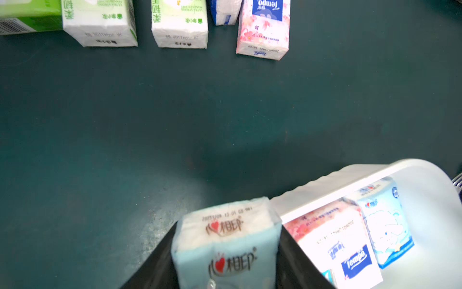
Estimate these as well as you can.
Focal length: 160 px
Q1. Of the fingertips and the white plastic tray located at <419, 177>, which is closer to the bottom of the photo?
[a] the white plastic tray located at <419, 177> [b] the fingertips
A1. [b] the fingertips

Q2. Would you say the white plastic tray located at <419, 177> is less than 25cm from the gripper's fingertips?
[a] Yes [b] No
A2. [a] Yes

